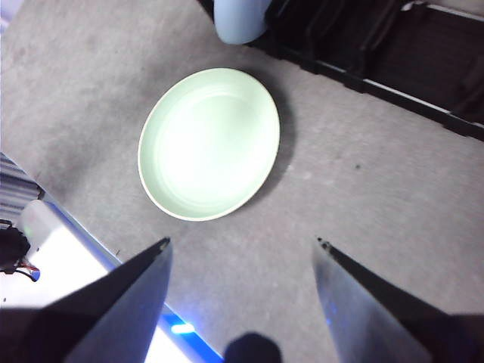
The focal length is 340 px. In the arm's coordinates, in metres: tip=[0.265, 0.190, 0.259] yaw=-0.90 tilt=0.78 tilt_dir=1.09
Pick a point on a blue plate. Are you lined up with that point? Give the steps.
Blue plate: at (238, 21)
Going straight down, the gripper lands at: (333, 277)
Gap right in the picture ≈ -0.072 m
Gap up in the picture ≈ 0.271 m
Picture right, in the arm's axes = (cos(yaw), sin(yaw)) = (cos(-0.90), sin(-0.90)) = (0.622, -0.783)
Picture up, in the arm's axes = (-sin(yaw), cos(yaw)) = (0.783, 0.622)
Move = gap right · picture right + gap up · picture up = -0.072 · (0.622, -0.783) + 0.271 · (0.783, 0.622) = (0.167, 0.225) m
New position = tip + move = (0.265, 0.190) + (0.167, 0.225) = (0.432, 0.415) m
Distance to move = √(0.167² + 0.225²) = 0.280 m
Lined up (within 0.02 m)? 0.280 ≥ 0.02, so no
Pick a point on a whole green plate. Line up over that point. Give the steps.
Whole green plate: at (209, 144)
Going straight down, the gripper lands at: (333, 277)
Gap right in the picture ≈ -0.147 m
Gap up in the picture ≈ 0.169 m
Picture right, in the arm's axes = (cos(yaw), sin(yaw)) = (cos(-0.90), sin(-0.90)) = (0.622, -0.783)
Picture up, in the arm's axes = (-sin(yaw), cos(yaw)) = (0.783, 0.622)
Move = gap right · picture right + gap up · picture up = -0.147 · (0.622, -0.783) + 0.169 · (0.783, 0.622) = (0.041, 0.220) m
New position = tip + move = (0.265, 0.190) + (0.041, 0.220) = (0.306, 0.410) m
Distance to move = √(0.041² + 0.220²) = 0.224 m
Lined up already (within 0.02 m)? 0.224 ≥ 0.02, so no
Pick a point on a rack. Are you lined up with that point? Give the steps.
Rack: at (378, 45)
Going straight down, the gripper lands at: (333, 277)
Gap right in the picture ≈ 0.069 m
Gap up in the picture ≈ 0.244 m
Picture right, in the arm's axes = (cos(yaw), sin(yaw)) = (cos(-0.90), sin(-0.90)) = (0.622, -0.783)
Picture up, in the arm's axes = (-sin(yaw), cos(yaw)) = (0.783, 0.622)
Move = gap right · picture right + gap up · picture up = 0.069 · (0.622, -0.783) + 0.244 · (0.783, 0.622) = (0.234, 0.098) m
New position = tip + move = (0.265, 0.190) + (0.234, 0.098) = (0.499, 0.288) m
Distance to move = √(0.234² + 0.098²) = 0.254 m
Lined up (within 0.02 m)? 0.254 ≥ 0.02, so no
